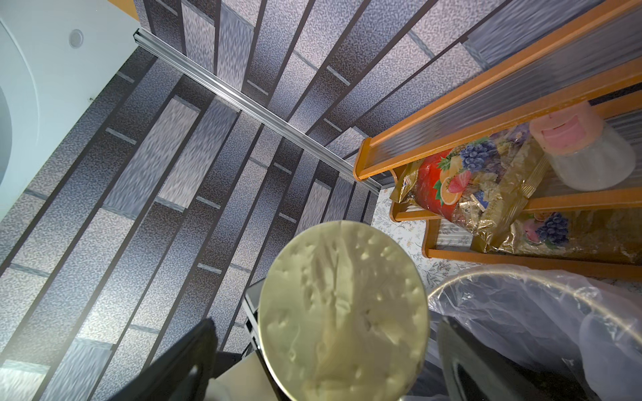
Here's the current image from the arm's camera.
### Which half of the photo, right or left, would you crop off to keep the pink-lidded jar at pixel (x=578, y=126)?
left

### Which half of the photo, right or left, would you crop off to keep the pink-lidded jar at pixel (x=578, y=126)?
left

